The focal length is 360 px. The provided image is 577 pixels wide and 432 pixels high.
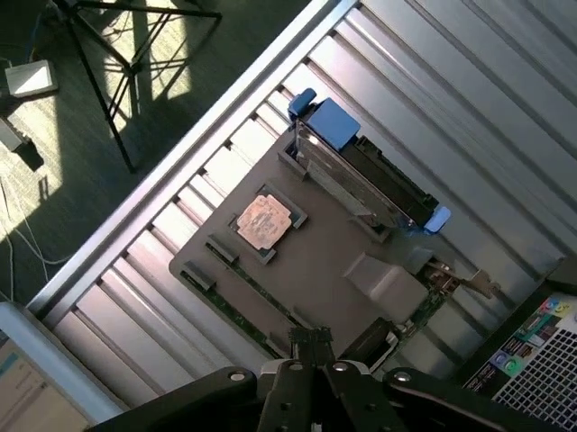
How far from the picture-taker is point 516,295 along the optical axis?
0.361m

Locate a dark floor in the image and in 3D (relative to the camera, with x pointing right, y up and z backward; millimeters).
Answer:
(63,181), at (-771, 135, -1211)

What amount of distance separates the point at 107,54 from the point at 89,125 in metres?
0.252

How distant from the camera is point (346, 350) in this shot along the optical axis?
329 millimetres

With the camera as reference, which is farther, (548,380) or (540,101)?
(540,101)

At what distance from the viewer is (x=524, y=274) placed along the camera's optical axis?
361 mm

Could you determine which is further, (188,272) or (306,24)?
(306,24)

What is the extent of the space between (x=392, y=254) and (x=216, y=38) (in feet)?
3.661

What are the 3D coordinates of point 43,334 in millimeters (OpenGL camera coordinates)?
(-241, -113, -347)

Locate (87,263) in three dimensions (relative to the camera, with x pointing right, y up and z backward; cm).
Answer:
(-21.3, -4.6, -37.4)

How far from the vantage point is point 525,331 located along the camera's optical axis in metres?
0.333

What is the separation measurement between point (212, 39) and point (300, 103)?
116.2cm

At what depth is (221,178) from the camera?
37.2 cm

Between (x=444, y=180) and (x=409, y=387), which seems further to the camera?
(x=444, y=180)

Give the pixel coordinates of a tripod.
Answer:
[144, 12]

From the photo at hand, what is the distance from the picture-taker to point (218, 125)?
1.227 feet

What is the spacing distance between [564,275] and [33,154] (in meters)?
1.478

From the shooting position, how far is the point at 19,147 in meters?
1.170

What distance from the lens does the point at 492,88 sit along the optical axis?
14.32 inches
